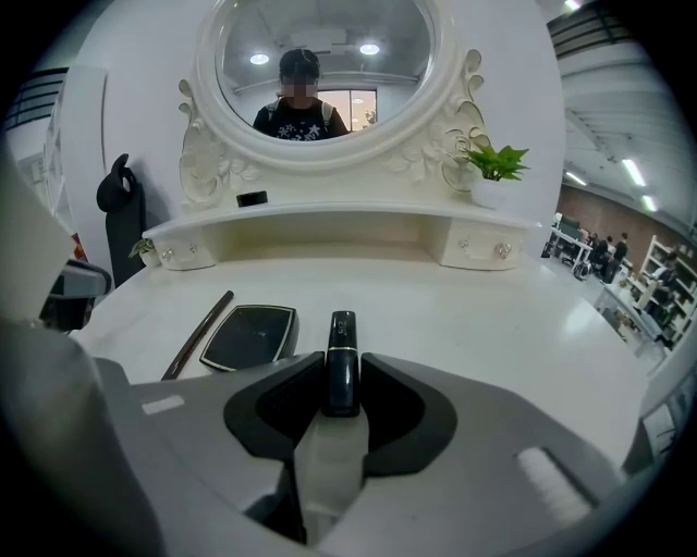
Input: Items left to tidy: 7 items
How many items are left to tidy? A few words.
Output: 7 items
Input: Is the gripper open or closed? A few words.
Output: Closed around a dark tube
Input: Between the surface at (318, 168) and the compact at (251, 335), which is at greater depth?
Output: The surface at (318, 168)
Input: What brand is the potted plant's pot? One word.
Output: Unknown
Input: How far into the scene is the pencil at (198, 333), counting from the camera? Use cm.
Output: 12.2 centimeters
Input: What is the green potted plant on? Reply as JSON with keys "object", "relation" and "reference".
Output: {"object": "green potted plant", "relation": "on", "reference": "white vanity shelf"}
Input: How far into the scene is the slim black makeup tube at (342, 354), counting from the camera? Use cm.
Output: 10.4 centimeters
